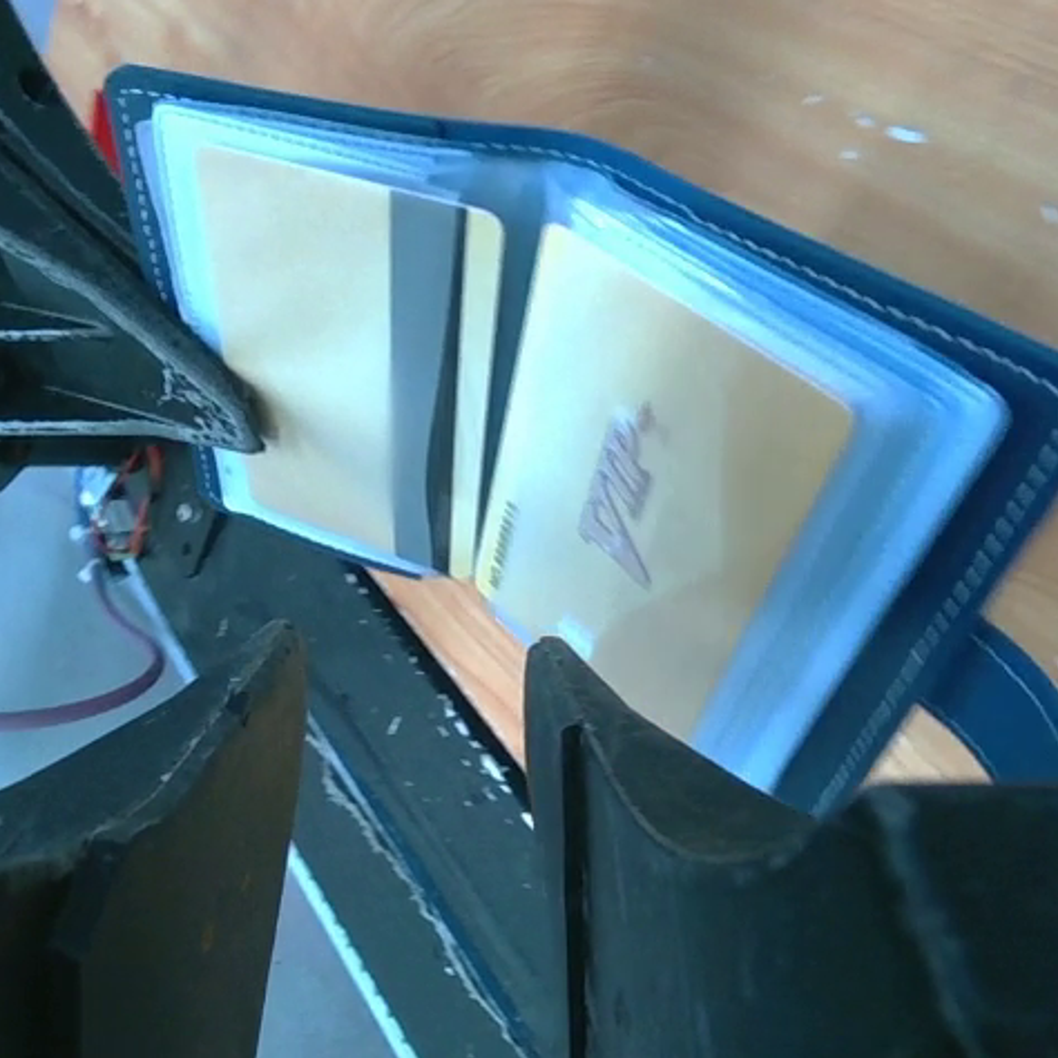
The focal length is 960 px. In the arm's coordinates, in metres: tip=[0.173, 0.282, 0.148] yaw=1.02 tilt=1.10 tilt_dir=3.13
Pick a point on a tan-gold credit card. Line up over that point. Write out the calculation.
Tan-gold credit card: at (672, 445)
Where the gripper would land: (590, 622)
Offset right in the picture ≈ 0.026 m
Offset up in the picture ≈ 0.031 m
Picture right, in the arm's axes = (cos(yaw), sin(yaw)) = (cos(1.02), sin(1.02)) = (0.523, 0.852)
Picture up, in the arm's axes = (-sin(yaw), cos(yaw)) = (-0.852, 0.523)
Move = offset right * picture right + offset up * picture up = 0.026 * (0.523, 0.852) + 0.031 * (-0.852, 0.523) = (-0.013, 0.038) m
Target = tip + move = (0.173, 0.282) + (-0.013, 0.038) = (0.160, 0.320) m
Distance to move = sqrt((-0.013)^2 + 0.038^2) = 0.040 m
Lined up to begin with (within 0.02 m)? 0.040 >= 0.02, so no
